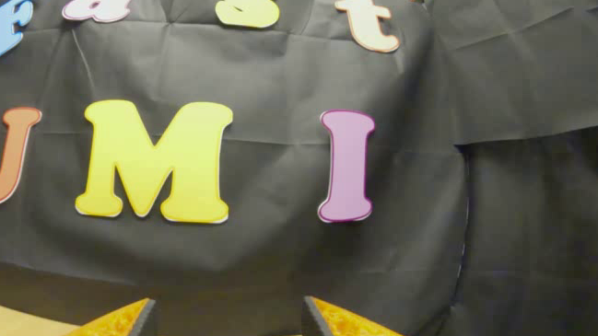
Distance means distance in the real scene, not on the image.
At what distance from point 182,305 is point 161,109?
545 mm

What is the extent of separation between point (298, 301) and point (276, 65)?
705 millimetres

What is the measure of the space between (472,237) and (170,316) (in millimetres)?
974

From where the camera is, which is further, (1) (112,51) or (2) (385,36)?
(2) (385,36)

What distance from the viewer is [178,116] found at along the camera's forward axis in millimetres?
641

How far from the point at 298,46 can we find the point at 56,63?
0.677 meters

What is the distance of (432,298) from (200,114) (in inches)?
37.56

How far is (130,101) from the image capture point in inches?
24.08

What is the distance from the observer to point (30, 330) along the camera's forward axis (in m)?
0.378

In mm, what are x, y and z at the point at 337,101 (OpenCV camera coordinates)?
(111, -202, 787)

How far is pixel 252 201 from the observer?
0.676 metres

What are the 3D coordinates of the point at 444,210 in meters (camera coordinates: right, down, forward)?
(0.489, 0.147, 0.889)

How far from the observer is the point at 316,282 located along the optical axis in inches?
28.53

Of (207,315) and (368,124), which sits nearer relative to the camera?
(207,315)

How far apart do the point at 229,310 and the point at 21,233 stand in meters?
0.568

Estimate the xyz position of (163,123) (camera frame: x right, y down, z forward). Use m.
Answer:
(-0.311, -0.122, 0.633)

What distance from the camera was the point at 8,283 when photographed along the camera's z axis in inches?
16.04

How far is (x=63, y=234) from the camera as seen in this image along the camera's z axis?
499 millimetres

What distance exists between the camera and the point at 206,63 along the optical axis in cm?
68.6

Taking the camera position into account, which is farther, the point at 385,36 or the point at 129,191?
the point at 385,36

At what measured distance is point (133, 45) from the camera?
2.052ft
